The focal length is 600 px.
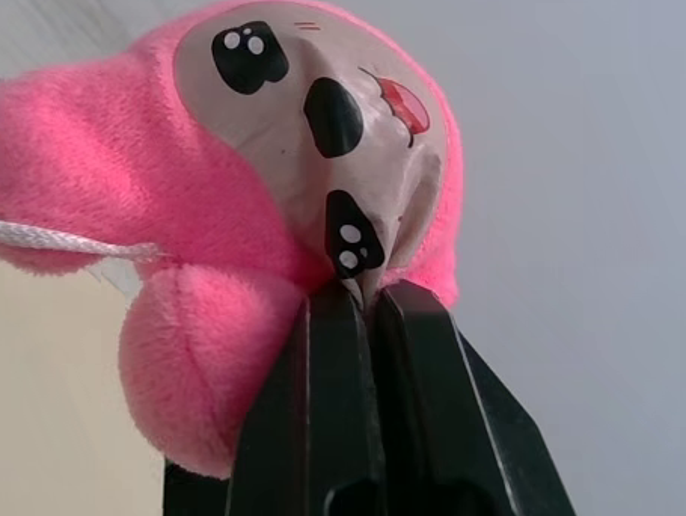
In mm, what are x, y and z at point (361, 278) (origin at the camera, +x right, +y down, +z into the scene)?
(3, 3, 91)

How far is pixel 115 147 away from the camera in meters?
0.090

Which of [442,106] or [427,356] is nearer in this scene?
[427,356]

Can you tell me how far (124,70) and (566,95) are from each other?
589 millimetres

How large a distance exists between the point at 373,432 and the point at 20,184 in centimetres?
5.8

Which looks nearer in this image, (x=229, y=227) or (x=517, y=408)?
(x=517, y=408)

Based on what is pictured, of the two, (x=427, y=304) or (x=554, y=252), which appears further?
(x=554, y=252)

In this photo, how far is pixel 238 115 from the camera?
9.7 cm

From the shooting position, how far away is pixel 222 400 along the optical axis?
0.078 meters

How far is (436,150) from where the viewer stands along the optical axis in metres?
0.103

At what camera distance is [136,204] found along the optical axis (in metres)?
0.090

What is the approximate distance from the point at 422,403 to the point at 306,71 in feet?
0.187

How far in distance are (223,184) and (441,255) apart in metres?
0.039

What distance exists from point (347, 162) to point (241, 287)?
0.025 m

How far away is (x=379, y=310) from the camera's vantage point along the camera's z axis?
8.8 cm

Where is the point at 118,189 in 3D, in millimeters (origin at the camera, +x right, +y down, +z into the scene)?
(-34, -11, 88)

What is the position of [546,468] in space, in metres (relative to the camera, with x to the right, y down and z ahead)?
(0.021, 0.022, 0.066)

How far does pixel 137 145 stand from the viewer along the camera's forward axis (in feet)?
0.302

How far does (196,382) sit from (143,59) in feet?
0.185

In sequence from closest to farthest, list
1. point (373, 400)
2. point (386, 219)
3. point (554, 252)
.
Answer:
point (373, 400) < point (386, 219) < point (554, 252)

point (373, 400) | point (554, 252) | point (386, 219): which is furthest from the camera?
point (554, 252)

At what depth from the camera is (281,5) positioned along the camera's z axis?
106 mm

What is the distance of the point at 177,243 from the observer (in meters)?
0.092
